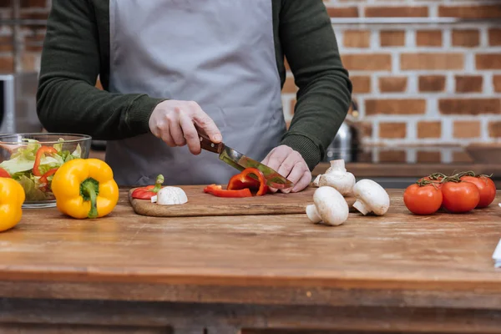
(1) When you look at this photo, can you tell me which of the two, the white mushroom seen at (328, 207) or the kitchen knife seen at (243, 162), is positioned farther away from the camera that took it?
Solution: The kitchen knife.
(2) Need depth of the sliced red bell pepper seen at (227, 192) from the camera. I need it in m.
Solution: 1.80 metres.
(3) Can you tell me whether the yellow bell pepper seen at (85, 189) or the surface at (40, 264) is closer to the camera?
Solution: The surface at (40, 264).
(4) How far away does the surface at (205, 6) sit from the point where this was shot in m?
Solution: 2.05 metres.
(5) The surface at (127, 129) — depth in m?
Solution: 1.93 metres.
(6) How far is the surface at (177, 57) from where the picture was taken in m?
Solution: 2.04 metres.
